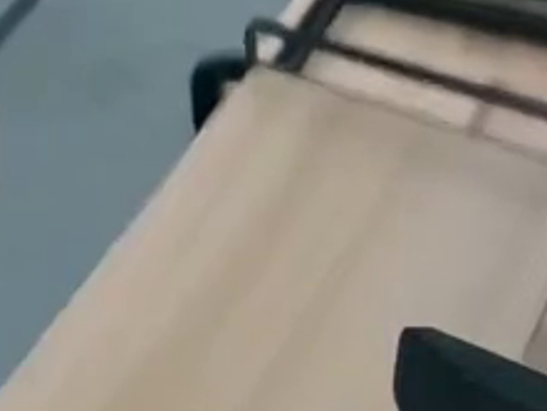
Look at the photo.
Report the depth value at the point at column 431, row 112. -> 67 centimetres
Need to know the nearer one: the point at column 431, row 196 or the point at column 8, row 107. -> the point at column 431, row 196
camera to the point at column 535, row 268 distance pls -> 41 centimetres
